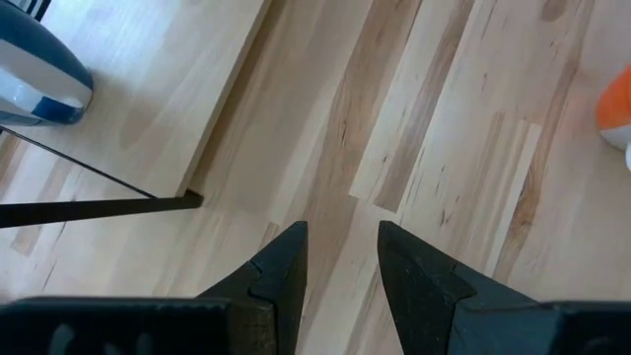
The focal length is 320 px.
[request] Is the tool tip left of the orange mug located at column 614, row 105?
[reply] Yes
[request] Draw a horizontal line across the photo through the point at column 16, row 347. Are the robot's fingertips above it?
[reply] Yes
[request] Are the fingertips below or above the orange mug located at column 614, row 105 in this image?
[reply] Below
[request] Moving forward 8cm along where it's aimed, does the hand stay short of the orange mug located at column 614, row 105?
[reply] Yes
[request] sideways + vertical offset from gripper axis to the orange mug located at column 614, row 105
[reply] Right 20.8cm, then up 2.8cm
